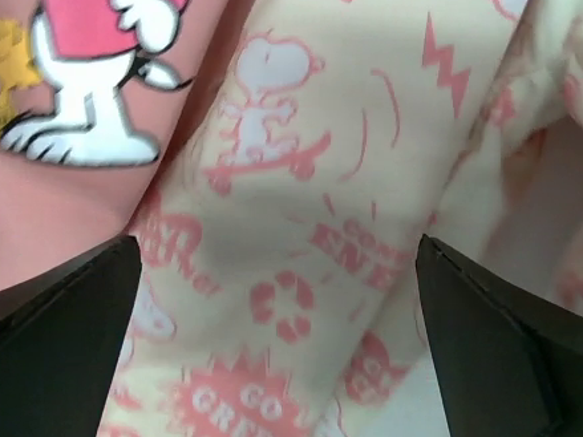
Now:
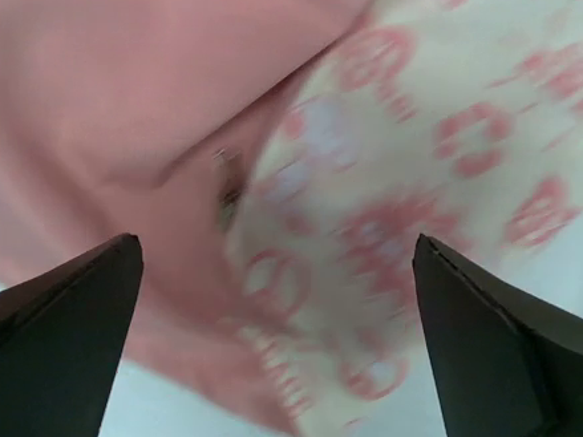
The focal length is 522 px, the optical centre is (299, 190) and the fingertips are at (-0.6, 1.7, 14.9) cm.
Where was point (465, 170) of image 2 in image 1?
[285, 334]
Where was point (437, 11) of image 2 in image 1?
[211, 199]
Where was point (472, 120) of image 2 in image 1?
[277, 290]
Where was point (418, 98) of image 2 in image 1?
[220, 274]
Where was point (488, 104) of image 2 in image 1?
[290, 273]
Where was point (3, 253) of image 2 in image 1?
out of view
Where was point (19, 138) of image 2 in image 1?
out of view
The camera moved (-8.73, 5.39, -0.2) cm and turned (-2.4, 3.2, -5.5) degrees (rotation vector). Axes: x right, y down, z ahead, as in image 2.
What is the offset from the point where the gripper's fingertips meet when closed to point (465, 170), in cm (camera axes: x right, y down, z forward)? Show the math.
Same point in image 1: (285, 334)
Lens distortion: small
Without the rotation = (285, 334) rotated by (2.4, -3.2, 5.5) degrees = (243, 308)
Disparity in x = 243 − 465 = -222 px
Pixels from centre = 243 − 299 = -56 px
Depth = (focal length × move right − pixels from centre × move ahead) ÷ disparity = (522 × (-8.73) − (-56) × (-0.2)) ÷ (-222) = (-4557.06 − 11.2) ÷ (-222) = -4568.26 ÷ (-222) = 20.6 cm
Right of the camera = (x − centre x) × depth ÷ focal length = (465 − 299) × 20.6 ÷ 522 = 6.6 cm
Down from the camera = (y − centre y) × depth ÷ focal length = (170 − 190) × 20.6 ÷ 522 = -0.8 cm
From the fingertips = (right, down, depth) − fingertips = (6.6, -0.8, 20.6) − (-0.6, 1.7, 14.9) = (7.2, -2.5, 5.7) cm
Between the fingers? no
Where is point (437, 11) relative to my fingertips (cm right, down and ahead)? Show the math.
Same point in image 1: (211, 199)
Lens distortion: small
Without the rotation = (211, 199) rotated by (2.4, -3.2, 5.5) degrees = (181, 167)
Disparity in x = 181 − 437 = -256 px
Pixels from centre = 181 − 299 = -118 px
Depth = (focal length × move right − pixels from centre × move ahead) ÷ disparity = (522 × (-8.73) − (-118) × (-0.2)) ÷ (-256) = (-4557.06 − 23.6) ÷ (-256) = -4580.66 ÷ (-256) = 17.9 cm
Right of the camera = (x − centre x) × depth ÷ focal length = (437 − 299) × 17.9 ÷ 522 = 4.7 cm
Down from the camera = (y − centre y) × depth ÷ focal length = (11 − 190) × 17.9 ÷ 522 = -6.1 cm
From the fingertips = (right, down, depth) − fingertips = (4.7, -6.1, 17.9) − (-0.6, 1.7, 14.9) = (5.3, -7.8, 3.0) cm
Between the fingers? no
